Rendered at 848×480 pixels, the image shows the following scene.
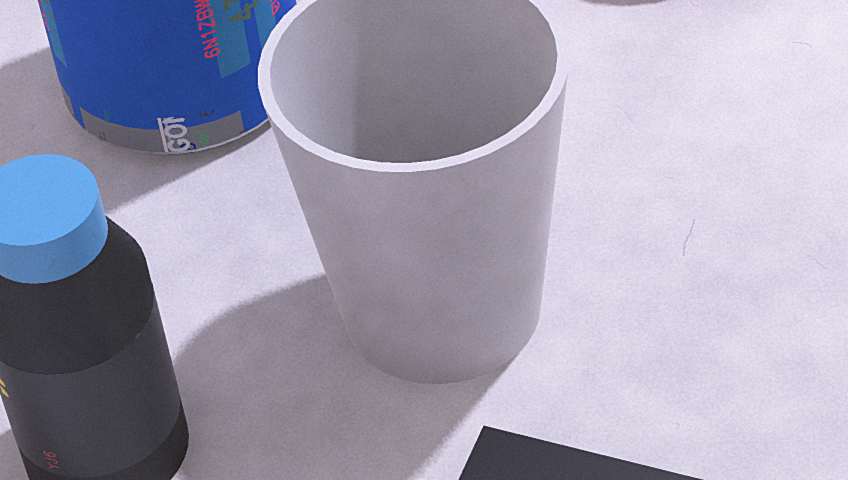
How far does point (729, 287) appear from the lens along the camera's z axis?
2.107ft

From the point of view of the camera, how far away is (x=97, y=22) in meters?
0.66

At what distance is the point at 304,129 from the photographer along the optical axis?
0.61m

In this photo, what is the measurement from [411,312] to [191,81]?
11.4 cm

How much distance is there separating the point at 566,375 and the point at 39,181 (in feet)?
0.50

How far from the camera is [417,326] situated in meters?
0.61

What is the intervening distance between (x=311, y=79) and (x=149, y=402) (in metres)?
0.09

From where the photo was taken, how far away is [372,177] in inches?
21.94

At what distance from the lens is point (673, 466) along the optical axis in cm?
60.2

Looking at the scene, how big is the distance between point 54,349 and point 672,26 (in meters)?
0.24

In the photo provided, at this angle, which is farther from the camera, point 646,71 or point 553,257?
point 646,71

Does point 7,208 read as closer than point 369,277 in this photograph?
Yes

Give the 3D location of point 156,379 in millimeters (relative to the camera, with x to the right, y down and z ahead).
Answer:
(-67, 35, 589)

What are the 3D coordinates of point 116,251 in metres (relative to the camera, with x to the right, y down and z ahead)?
(-0.074, 0.003, 0.566)

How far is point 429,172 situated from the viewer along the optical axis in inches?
21.82

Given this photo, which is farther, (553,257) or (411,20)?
(553,257)

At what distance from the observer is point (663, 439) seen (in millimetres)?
608
